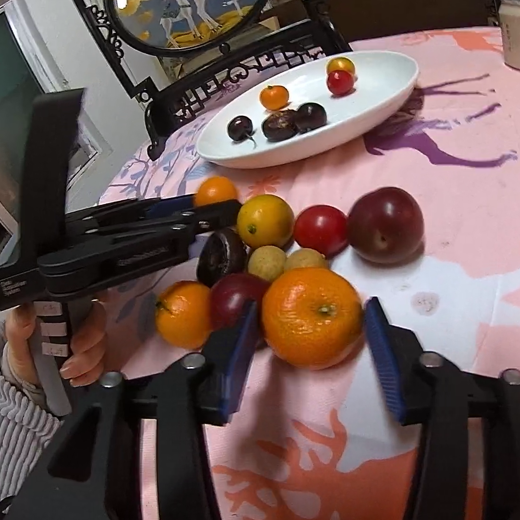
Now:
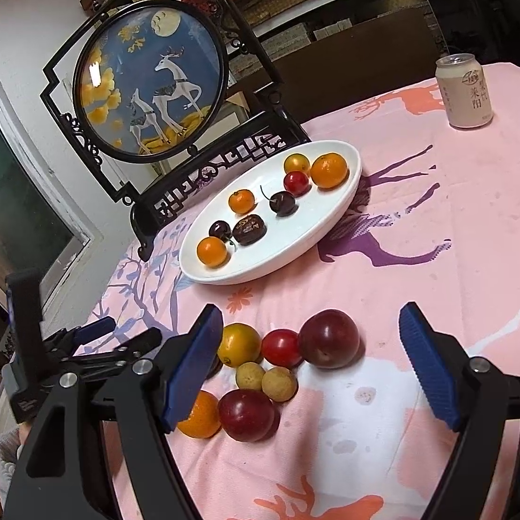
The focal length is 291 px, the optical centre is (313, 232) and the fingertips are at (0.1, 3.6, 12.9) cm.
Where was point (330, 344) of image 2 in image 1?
[393, 225]
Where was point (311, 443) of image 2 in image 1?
[348, 362]
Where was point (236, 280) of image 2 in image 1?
[265, 161]
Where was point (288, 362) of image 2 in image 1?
[325, 248]
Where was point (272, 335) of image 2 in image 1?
[311, 211]
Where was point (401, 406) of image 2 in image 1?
[473, 320]
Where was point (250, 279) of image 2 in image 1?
[281, 162]
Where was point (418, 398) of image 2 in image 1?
[493, 313]
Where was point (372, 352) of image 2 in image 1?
[433, 251]
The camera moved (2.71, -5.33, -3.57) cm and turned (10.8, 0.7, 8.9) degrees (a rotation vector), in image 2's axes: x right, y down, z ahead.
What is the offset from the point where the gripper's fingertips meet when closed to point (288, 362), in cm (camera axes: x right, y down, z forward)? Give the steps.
In image 1: (325, 248)
Lens distortion: too large to triangulate
Depth: about 19.0 cm
Right of the camera: about -1.8 cm
Down from the camera: about 9.2 cm
Offset = (right, down, depth) - fingertips = (-1.8, 9.2, 19.0) - (0.1, 3.6, 12.9) = (-1.9, 5.6, 6.1) cm
Between the fingers? no
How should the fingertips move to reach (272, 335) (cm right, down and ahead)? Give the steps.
In image 1: (311, 211)
Lens distortion: too large to triangulate
Depth: about 19.9 cm
Right of the camera: about -2.9 cm
Down from the camera: about 7.4 cm
Offset = (right, down, depth) - fingertips = (-2.9, 7.4, 19.9) - (0.1, 3.6, 12.9) = (-3.0, 3.8, 7.0) cm
Between the fingers? no
